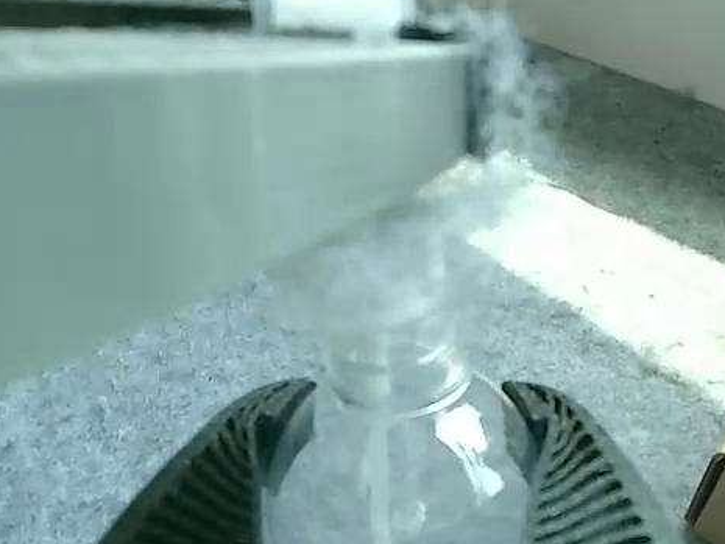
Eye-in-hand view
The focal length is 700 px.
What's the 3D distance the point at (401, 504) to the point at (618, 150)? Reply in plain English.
Roughly 34.2 centimeters in a straight line.

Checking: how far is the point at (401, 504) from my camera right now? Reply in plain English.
Around 10.9 centimeters.

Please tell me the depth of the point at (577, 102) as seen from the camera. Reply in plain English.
The camera is 44.4 centimeters from the point at (577, 102).

